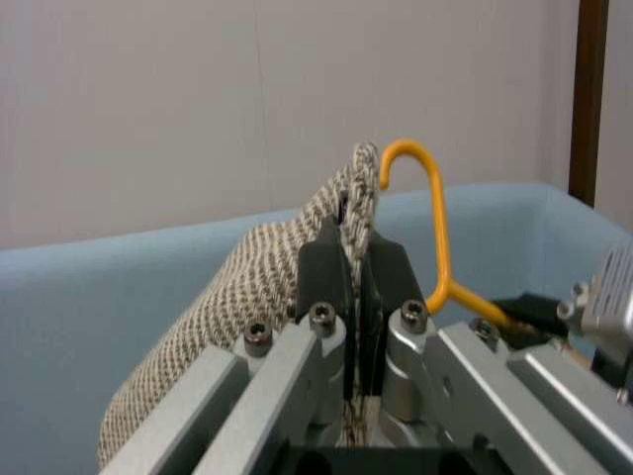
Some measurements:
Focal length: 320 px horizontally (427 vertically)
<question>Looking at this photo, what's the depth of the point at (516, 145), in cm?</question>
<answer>about 82.5 cm</answer>
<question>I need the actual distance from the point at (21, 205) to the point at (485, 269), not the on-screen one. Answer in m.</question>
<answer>about 0.975 m</answer>
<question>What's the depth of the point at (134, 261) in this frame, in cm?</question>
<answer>about 60.5 cm</answer>
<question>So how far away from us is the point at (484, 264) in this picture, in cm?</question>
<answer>about 66.9 cm</answer>
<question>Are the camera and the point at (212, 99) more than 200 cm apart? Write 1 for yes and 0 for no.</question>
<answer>0</answer>
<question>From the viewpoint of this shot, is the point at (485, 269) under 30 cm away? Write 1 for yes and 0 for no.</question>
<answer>0</answer>
